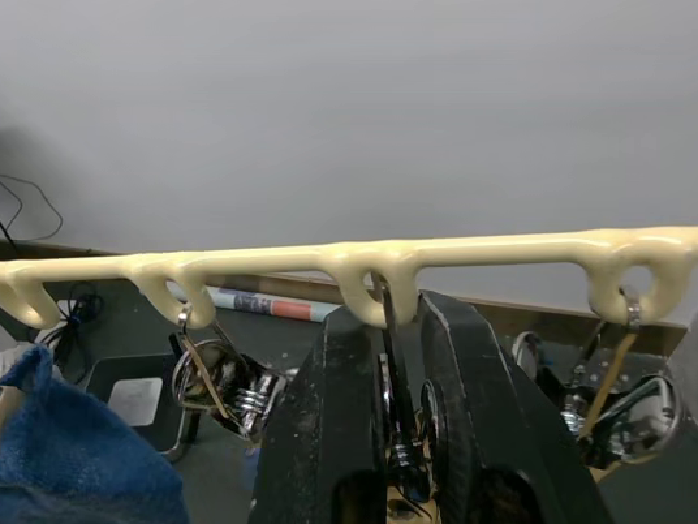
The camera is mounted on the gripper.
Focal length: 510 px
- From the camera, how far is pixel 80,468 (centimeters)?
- 21.1 cm
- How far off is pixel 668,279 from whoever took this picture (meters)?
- 0.086 m
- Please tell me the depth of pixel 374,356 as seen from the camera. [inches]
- 3.1 in
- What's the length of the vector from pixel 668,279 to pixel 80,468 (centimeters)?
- 22.5 cm
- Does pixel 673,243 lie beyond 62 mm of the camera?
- yes
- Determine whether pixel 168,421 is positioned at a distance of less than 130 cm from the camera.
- yes
